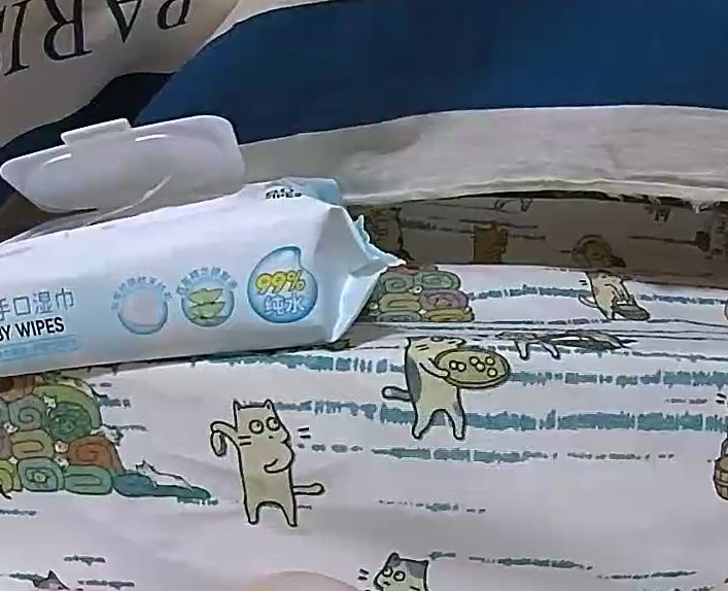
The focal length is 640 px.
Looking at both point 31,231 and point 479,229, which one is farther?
point 479,229

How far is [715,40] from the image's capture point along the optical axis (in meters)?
0.256

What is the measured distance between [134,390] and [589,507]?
18.2cm

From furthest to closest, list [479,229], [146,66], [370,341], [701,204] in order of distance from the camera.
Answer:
[479,229] → [146,66] → [701,204] → [370,341]

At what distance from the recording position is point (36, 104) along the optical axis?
9.92 inches

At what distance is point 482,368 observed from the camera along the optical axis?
0.226 m

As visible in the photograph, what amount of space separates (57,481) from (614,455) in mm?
225

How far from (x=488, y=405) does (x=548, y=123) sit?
14.8 centimetres

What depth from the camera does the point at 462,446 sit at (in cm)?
22.4

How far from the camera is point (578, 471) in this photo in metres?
0.225

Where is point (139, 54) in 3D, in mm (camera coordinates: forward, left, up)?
(284, 111, 123)

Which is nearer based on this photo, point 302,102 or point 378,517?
point 378,517

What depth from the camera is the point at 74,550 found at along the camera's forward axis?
235 mm

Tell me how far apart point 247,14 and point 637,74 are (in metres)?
0.181

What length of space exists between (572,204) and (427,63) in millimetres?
139

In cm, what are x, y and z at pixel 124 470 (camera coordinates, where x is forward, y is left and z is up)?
(23.1, 9.6, -6.4)

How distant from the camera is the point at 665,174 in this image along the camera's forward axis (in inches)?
10.77

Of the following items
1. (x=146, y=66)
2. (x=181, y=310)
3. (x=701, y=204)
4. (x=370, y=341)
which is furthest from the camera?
(x=146, y=66)

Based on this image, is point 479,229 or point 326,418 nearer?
point 326,418

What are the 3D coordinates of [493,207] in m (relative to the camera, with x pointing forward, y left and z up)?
(0.363, -0.074, 0.053)

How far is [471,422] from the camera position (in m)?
0.224

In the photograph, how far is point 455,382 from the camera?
0.225m

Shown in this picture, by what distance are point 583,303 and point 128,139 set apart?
22.8 centimetres
